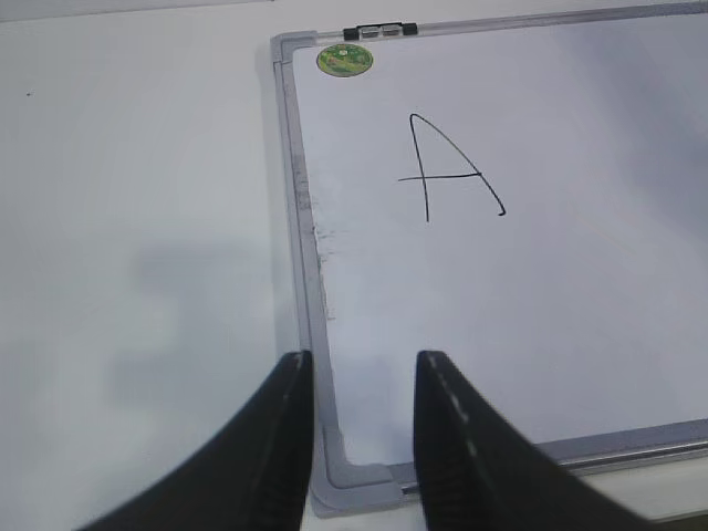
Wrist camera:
Prompt: Let me know the depth of the spot at (75, 107). Measure in inches. Leave out the unit.
Response: 19.9

Prompt: Let me know the depth of the spot at (633, 493). Measure in inches. Leave out the unit.
Response: 11.9

Prompt: Let me know the depth of the spot at (547, 189). Measure in inches. Leave out the unit.
Response: 17.3

Prompt: Let me know the depth of the spot at (634, 212). Measure in inches. Leave out the unit.
Response: 16.7

Prompt: Let me know the depth of the spot at (95, 450). Measure in inches. Leave out the unit.
Response: 12.2

Prompt: Let me know the depth of the spot at (576, 179). Measure in inches. Leave out the unit.
Response: 17.6

Prompt: What's the camera's distance to the spot at (146, 133), in inches? Leave out the unit.
Response: 19.1

